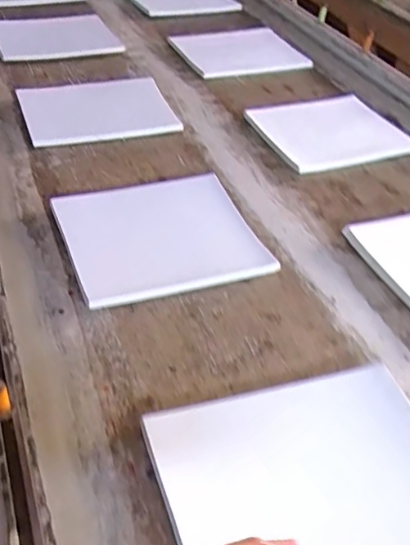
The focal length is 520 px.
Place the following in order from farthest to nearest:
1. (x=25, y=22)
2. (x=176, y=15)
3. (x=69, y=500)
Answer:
1. (x=176, y=15)
2. (x=25, y=22)
3. (x=69, y=500)

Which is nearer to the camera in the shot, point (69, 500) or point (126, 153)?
point (69, 500)

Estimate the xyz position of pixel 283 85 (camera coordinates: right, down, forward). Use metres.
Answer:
(0.161, -0.391, 1.128)

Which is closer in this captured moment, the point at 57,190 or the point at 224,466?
the point at 224,466

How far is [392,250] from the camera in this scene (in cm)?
75.4

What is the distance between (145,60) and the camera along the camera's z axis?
3.946 feet

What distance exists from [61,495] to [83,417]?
8.1 cm

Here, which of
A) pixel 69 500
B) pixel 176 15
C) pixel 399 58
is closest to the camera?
pixel 69 500

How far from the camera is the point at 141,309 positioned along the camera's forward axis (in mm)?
637

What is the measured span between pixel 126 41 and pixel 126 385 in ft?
3.193

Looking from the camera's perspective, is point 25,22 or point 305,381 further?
point 25,22

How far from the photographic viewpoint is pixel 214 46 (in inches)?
49.65

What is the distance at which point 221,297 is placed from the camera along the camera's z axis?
0.666 m

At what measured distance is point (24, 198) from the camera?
786mm

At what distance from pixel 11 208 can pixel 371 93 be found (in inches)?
33.55

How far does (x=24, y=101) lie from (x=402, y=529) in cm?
91.5

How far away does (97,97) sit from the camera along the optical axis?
1.010m

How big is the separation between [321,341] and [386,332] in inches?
3.31

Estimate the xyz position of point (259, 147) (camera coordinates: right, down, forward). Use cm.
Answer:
(9.5, -22.2, 95.0)

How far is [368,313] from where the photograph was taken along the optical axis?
0.674 metres

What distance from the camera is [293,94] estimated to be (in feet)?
3.668

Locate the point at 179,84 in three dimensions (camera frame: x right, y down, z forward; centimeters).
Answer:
(-5.7, -40.1, 112.8)

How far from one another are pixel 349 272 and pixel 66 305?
1.255 feet
